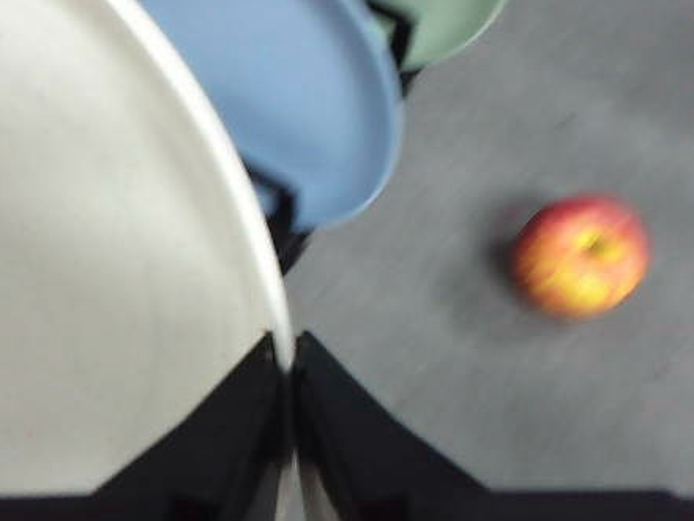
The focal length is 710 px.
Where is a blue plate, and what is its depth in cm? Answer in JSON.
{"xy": [273, 32], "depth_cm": 41.4}
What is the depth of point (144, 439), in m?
0.166
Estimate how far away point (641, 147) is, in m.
0.511
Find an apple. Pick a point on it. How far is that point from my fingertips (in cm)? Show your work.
Where the fingertips would meet: at (287, 356), depth ≈ 13.3 cm
Apple: at (582, 253), depth ≈ 41.6 cm
Forward = object depth − fingertip depth = 41.6 − 13.3 = 28.3 cm
Right of the fingertips ≈ 17.1 cm
Down from the fingertips ≈ -0.3 cm
Total distance = √(forward² + right² + down²) = √(28.3² + 17.1² + (-0.3)²) = 33.1 cm
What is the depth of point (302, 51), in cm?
41.0
